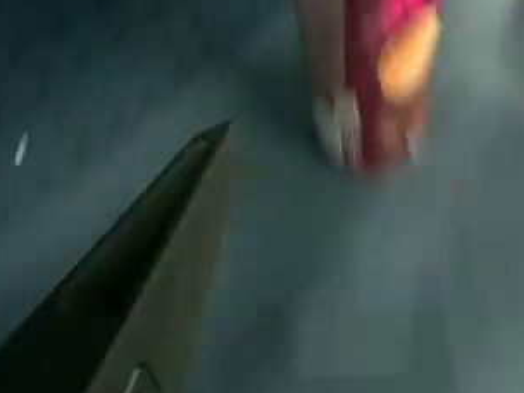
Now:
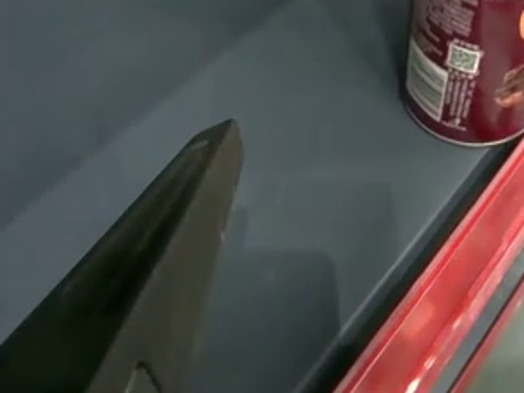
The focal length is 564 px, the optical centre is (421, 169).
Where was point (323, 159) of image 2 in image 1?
[432, 374]
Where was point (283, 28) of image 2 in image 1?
[373, 234]
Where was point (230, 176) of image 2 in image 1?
on the gripper
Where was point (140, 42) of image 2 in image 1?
[245, 258]
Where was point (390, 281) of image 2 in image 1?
out of view
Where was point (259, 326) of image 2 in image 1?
out of view
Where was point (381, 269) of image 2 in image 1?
out of view
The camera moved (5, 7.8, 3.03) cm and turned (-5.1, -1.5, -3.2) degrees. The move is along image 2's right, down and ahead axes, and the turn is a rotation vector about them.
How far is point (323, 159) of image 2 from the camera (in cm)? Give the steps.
Same point in image 1: (432, 374)
Lens distortion: small
With the camera's turn undone = (432, 374) rotated by (5.1, 1.5, 3.2) degrees = (436, 320)
Parallax in y = 320 - 159 = 161 px
Pixels from centre = 320 - 169 = 151 px
Depth = (focal length × move down - pixels from centre × move ahead) / parallax = (564 × 7.8 - 151 × 3.03) / 161 = (4399.2 - 457.53) / 161 = 3941.67 / 161 = 24.5 cm
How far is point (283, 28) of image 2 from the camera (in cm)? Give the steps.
Same point in image 1: (373, 234)
Lens distortion: small
With the camera's turn undone = (373, 234) rotated by (5.1, 1.5, 3.2) degrees = (386, 181)
Parallax in y = 181 - 28 = 153 px
Pixels from centre = 181 - 169 = 12 px
Depth = (focal length × move down - pixels from centre × move ahead) / parallax = (564 × 7.8 - 12 × 3.03) / 153 = (4399.2 - 36.36) / 153 = 4362.84 / 153 = 28.5 cm
